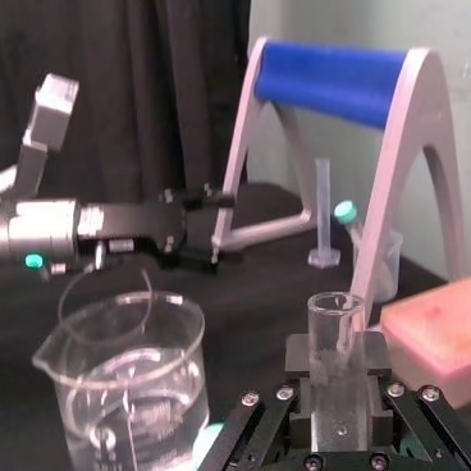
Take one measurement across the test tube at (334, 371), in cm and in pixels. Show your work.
Actual size ≈ 1.7 cm
Edges: (310, 372), (367, 371)
Size in pixels = √((367 - 310)² + (372 - 371)²) = 57 px
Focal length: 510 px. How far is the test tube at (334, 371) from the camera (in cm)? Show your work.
Depth = focal length · actual size / size in pixels = 510 · 1.7 / 57 = 15.2 cm
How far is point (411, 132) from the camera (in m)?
0.418
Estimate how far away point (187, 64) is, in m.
0.979
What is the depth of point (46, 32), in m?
1.150
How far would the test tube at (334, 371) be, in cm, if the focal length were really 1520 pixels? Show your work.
Depth = focal length · actual size / size in pixels = 1520 · 1.7 / 57 = 45.3 cm
